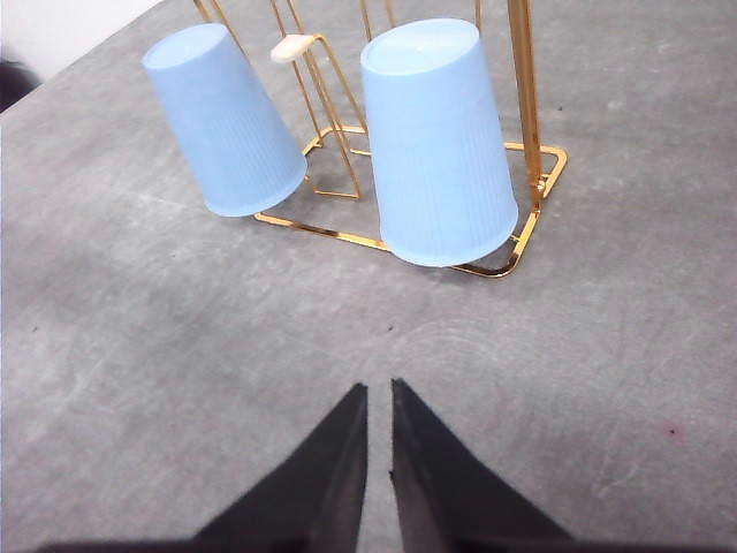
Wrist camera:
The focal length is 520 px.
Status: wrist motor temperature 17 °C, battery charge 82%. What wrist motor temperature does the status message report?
17 °C
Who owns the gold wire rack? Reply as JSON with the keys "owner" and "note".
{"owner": null, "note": "The photo can't show who owns the rack."}
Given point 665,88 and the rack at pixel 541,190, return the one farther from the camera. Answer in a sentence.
Given point 665,88 and the rack at pixel 541,190, the farther one from the lens is point 665,88.
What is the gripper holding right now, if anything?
Nothing
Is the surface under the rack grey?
Yes, the surface is grey.
